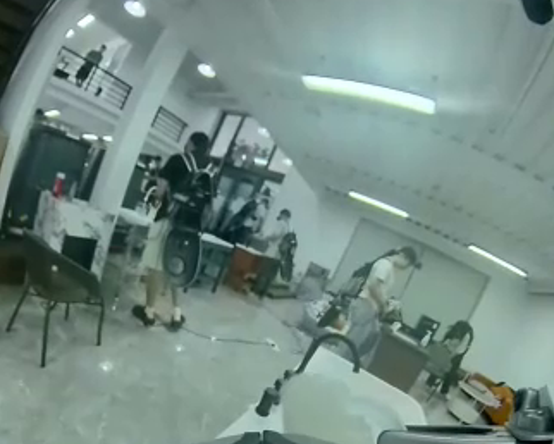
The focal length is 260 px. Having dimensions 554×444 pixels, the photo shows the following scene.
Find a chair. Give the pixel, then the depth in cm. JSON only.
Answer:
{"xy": [59, 289], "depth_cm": 108.5}

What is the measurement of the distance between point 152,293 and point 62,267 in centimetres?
104.4

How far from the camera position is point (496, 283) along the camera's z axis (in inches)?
163.88

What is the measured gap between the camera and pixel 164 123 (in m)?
7.516

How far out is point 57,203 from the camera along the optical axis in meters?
1.462

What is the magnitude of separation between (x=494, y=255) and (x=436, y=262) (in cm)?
107.3

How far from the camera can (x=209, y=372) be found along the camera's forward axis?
1.596 m

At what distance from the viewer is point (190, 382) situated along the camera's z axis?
1.388 metres

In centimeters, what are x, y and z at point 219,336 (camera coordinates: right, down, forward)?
(-55.0, 107.4, 226.9)

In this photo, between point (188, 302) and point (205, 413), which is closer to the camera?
point (205, 413)

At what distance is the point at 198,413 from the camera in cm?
113.5

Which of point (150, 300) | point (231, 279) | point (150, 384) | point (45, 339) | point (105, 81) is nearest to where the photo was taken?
point (45, 339)

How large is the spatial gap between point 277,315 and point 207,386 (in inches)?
98.02

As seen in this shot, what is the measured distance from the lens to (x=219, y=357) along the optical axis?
1885mm

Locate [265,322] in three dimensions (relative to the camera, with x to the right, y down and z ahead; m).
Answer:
(-0.138, 1.328, 3.285)

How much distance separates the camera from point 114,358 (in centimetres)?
127.4

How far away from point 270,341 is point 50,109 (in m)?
8.140
